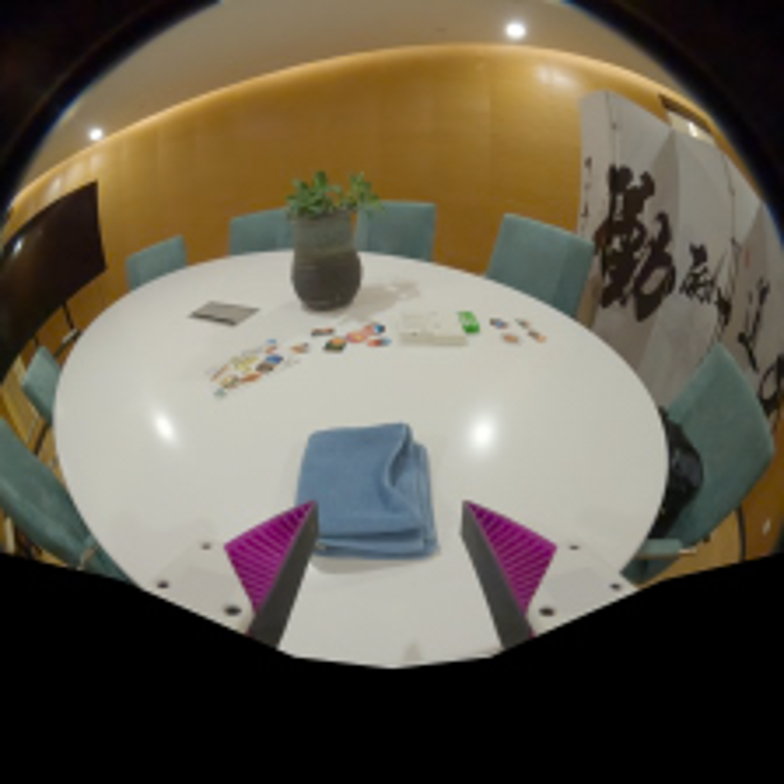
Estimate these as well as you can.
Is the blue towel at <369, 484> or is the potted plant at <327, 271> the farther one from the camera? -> The potted plant.
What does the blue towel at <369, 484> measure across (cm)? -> 17.0 centimetres.
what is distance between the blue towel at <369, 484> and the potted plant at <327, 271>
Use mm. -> 582 millimetres.
